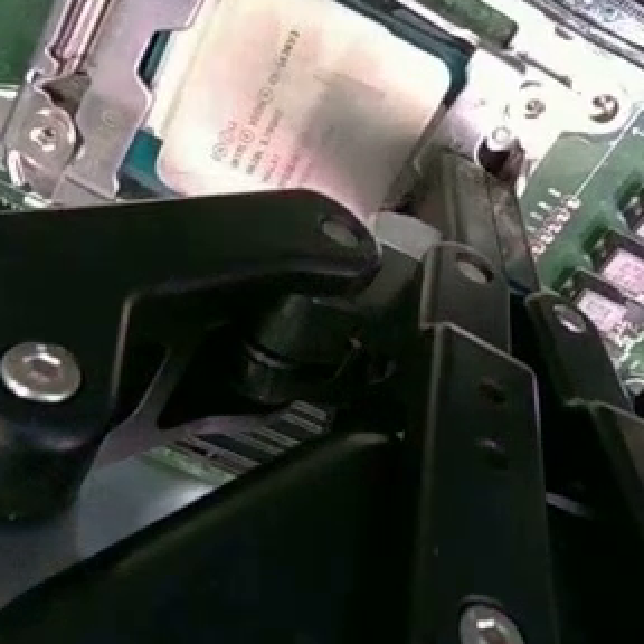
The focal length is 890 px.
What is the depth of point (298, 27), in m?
0.142
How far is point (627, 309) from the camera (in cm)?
17.2
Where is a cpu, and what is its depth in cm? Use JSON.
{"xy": [305, 95], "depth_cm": 14.8}
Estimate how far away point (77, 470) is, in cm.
7.4
